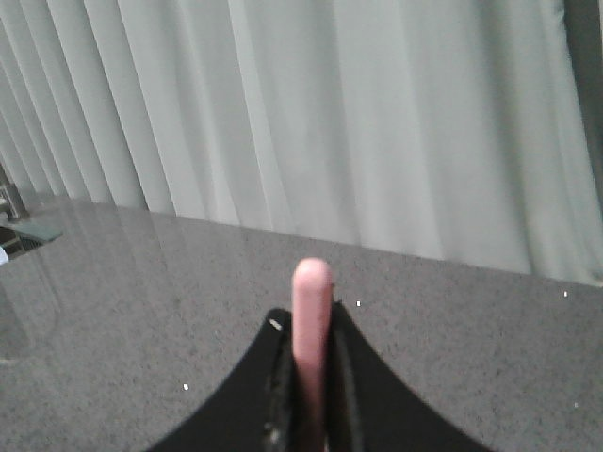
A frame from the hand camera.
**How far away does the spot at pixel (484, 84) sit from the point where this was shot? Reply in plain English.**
The spot at pixel (484, 84) sits 21.0 in from the camera.

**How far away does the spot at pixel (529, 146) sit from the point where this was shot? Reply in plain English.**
The spot at pixel (529, 146) sits 21.1 in from the camera.

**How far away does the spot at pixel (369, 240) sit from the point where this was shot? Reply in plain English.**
The spot at pixel (369, 240) sits 28.5 in from the camera.

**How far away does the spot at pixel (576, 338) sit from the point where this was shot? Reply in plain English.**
The spot at pixel (576, 338) sits 18.6 in from the camera.

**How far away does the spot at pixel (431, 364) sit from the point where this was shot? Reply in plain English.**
The spot at pixel (431, 364) sits 18.6 in from the camera.

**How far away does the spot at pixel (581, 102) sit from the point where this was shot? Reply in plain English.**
The spot at pixel (581, 102) sits 19.0 in from the camera.

